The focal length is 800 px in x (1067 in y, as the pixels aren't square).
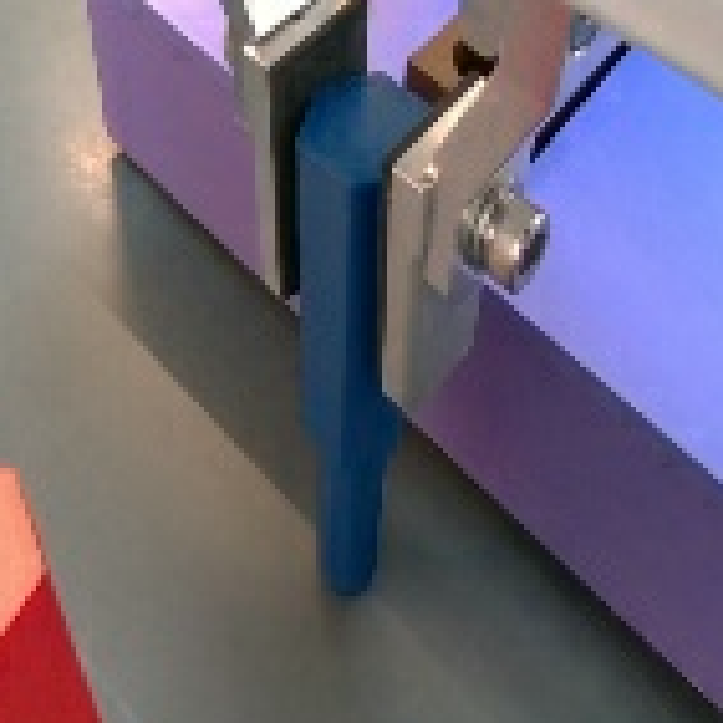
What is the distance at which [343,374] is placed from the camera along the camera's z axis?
0.153 meters

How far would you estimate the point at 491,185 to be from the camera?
119mm

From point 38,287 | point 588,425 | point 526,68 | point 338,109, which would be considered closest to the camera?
point 526,68

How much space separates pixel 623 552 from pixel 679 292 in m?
0.046

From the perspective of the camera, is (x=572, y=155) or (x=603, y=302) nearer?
(x=603, y=302)

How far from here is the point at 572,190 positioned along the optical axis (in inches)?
7.76

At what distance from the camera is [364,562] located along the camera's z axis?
192 millimetres

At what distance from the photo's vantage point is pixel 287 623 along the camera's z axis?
0.193 metres

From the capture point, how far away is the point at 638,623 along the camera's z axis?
0.192 m

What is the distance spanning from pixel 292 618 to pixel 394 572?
2.8 cm

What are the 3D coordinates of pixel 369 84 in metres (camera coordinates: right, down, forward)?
(0.001, -0.036, 0.145)

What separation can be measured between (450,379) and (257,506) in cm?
5.6

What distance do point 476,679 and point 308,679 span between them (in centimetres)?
4.1

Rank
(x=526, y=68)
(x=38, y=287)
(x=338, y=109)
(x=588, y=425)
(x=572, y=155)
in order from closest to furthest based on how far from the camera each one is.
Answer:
(x=526, y=68)
(x=338, y=109)
(x=588, y=425)
(x=572, y=155)
(x=38, y=287)

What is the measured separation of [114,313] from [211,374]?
34mm

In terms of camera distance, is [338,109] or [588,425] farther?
[588,425]

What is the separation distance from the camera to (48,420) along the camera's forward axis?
0.706 feet

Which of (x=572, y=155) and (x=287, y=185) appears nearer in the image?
(x=287, y=185)

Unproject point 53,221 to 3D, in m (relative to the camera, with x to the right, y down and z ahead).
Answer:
(-0.098, -0.033, 0.251)

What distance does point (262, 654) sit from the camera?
18.9 centimetres

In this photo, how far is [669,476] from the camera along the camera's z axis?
6.58 inches

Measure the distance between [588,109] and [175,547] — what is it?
136mm

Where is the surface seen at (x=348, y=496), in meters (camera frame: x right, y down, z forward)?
(-0.003, 0.023, 0.180)
